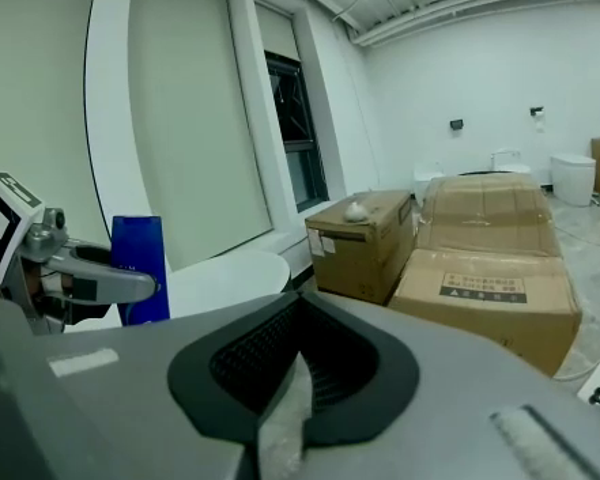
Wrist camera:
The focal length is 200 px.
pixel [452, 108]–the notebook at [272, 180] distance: not found
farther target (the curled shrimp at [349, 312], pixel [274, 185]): not found
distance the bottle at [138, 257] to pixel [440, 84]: 3.14 meters
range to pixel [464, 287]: 0.51 meters
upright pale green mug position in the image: no upright pale green mug visible
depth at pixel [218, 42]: 0.94 meters
